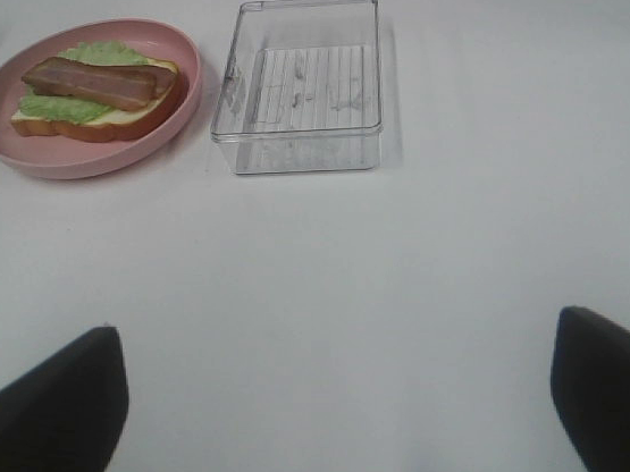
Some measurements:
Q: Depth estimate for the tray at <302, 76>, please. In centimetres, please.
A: 53.8 cm
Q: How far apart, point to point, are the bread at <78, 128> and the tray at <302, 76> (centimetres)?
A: 20.5 cm
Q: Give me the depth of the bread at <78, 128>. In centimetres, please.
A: 49.5 cm
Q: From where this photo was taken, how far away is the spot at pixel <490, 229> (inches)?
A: 15.9 in
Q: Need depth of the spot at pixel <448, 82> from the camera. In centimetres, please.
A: 50.6 cm
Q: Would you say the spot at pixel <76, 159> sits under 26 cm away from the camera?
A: no
